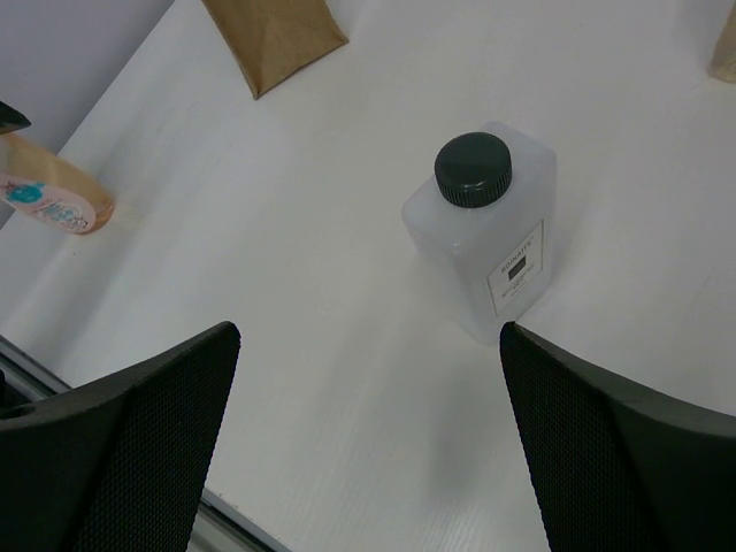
How far is the white bottle seen at (488, 237) from where the fingertips are in cm?
Answer: 9.6cm.
